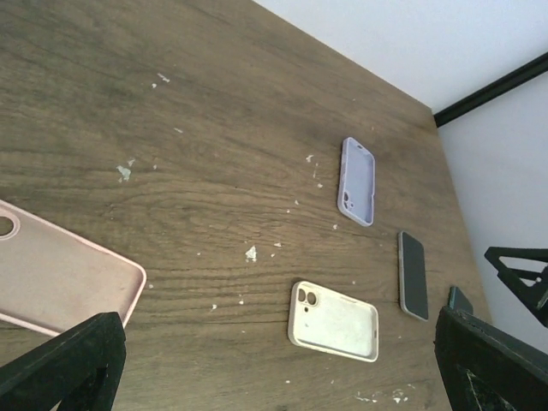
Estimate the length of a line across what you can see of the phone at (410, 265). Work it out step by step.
True size ≈ 14.4 cm
Edge pixels: (409, 235), (414, 316)
Apparent size = √((414 - 409)² + (316 - 235)²) = 81 px
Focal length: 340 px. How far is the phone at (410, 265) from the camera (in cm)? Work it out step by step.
Distance = focal length · true size / apparent size = 340 · 14.4 / 81 = 60.4 cm
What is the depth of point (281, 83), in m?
0.541
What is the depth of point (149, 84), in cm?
38.8
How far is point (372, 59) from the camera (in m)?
0.728
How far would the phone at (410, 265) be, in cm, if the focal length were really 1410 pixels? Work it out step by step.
Distance = focal length · true size / apparent size = 1410 · 14.4 / 81 = 250.7 cm
